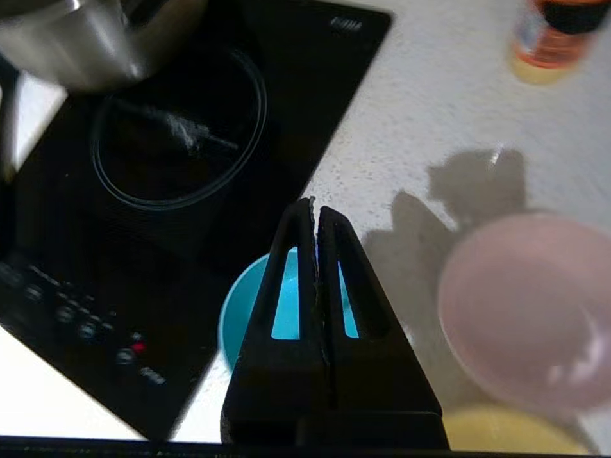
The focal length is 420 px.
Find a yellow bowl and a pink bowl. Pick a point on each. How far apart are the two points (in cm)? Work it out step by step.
Yellow bowl: pixel (508, 436), depth ≈ 27.1 cm
Pink bowl: pixel (552, 310), depth ≈ 27.6 cm
Gap in the image plane ≈ 8.8 cm
Depth gap = 27.6 − 27.1 = 0.5 cm
Total distance = √(gap in the image plane² + depth gap²) = √(8.8² + 0.5²) = 8.8 cm
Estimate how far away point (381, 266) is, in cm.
32.3
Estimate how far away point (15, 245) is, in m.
0.414
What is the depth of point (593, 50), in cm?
32.3
